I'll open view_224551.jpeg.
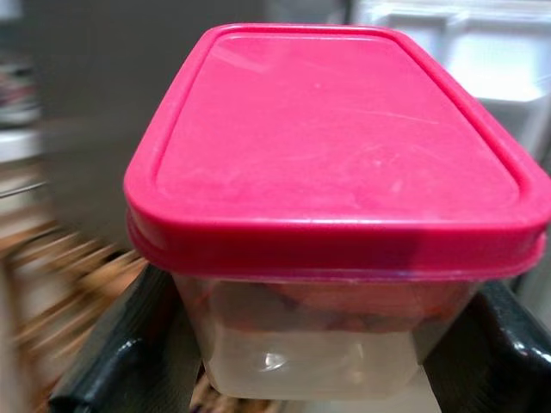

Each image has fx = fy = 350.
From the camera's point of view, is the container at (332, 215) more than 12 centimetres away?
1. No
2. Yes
1.
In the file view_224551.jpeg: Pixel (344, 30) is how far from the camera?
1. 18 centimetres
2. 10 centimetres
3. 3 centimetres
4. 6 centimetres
2.
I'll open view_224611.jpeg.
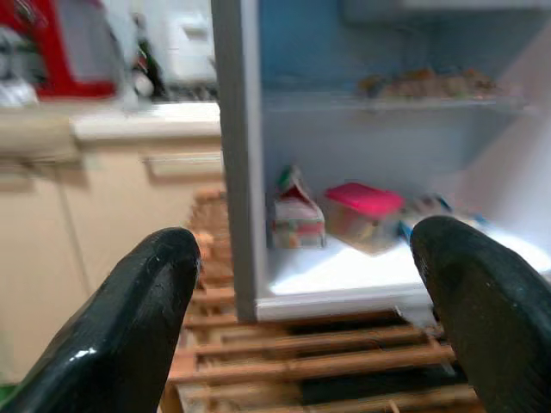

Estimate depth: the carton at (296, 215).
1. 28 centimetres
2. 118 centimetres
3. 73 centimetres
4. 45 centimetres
4.
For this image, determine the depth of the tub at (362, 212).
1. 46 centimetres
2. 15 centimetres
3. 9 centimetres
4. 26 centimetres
1.
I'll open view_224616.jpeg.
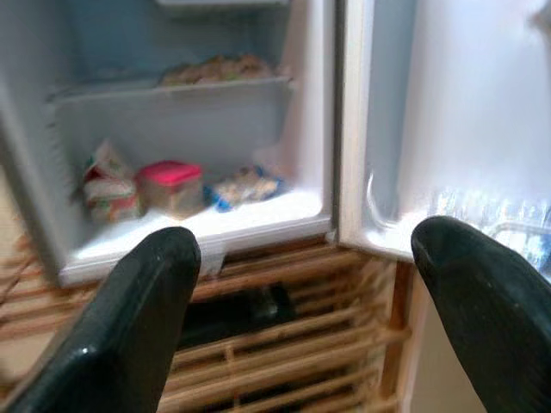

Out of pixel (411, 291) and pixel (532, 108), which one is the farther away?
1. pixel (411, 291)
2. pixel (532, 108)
1.
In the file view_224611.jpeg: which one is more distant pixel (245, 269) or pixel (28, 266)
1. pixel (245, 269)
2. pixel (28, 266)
2.
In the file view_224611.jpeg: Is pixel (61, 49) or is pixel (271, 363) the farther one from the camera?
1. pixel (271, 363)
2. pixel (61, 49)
2.
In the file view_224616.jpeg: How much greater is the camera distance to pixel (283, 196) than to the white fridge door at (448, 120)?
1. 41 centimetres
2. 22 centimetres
2.
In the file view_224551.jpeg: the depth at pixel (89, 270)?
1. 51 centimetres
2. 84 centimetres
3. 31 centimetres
1.
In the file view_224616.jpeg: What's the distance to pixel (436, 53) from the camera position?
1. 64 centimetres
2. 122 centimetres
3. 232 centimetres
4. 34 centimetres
4.
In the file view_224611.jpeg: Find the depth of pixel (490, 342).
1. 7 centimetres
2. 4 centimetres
1.
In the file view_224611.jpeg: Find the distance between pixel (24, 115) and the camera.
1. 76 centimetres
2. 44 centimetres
1.
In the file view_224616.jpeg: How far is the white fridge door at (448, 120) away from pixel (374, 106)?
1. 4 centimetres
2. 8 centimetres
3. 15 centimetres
2.
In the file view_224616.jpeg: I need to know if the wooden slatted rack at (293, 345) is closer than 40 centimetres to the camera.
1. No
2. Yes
1.
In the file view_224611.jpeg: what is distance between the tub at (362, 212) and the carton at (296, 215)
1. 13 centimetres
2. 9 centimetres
2.
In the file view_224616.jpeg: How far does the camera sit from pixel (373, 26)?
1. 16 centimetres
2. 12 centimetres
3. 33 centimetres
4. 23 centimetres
3.
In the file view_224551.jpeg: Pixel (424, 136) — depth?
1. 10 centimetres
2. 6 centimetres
2.
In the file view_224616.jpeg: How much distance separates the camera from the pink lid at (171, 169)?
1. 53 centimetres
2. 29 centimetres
1.
